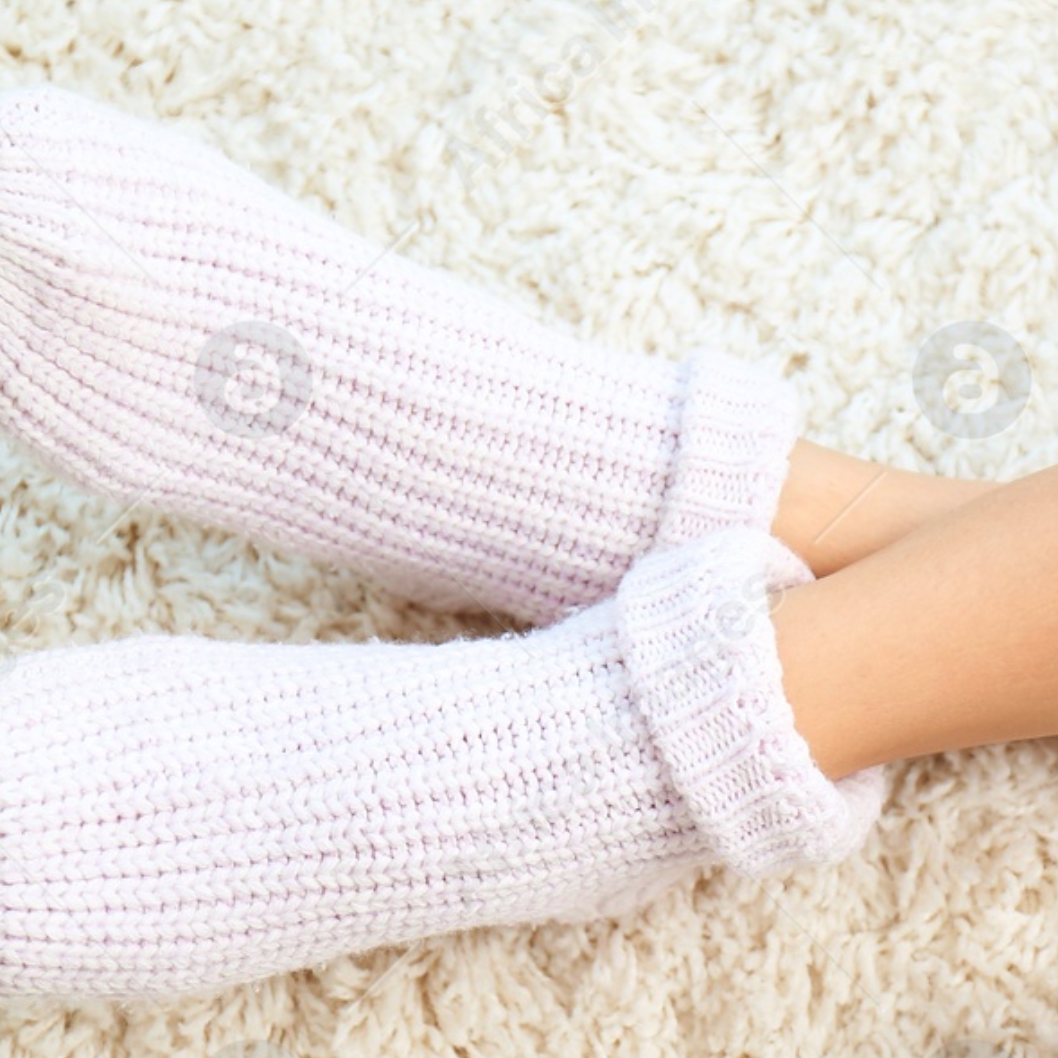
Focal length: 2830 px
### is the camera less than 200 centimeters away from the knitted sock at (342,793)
yes

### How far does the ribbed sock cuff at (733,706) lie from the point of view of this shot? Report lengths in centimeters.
67.0

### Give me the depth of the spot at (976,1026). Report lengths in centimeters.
74.8

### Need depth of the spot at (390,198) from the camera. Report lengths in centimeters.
78.7

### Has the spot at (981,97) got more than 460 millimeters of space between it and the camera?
yes

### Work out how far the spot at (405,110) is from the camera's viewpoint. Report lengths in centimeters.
79.2

